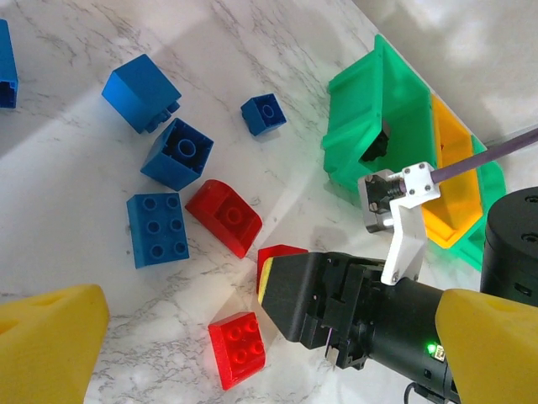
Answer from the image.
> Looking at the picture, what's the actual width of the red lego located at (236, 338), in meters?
0.035 m
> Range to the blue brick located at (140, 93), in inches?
8.8 in
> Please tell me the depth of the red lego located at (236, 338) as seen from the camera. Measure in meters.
0.229 m
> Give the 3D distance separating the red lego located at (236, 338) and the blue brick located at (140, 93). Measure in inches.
7.2 in
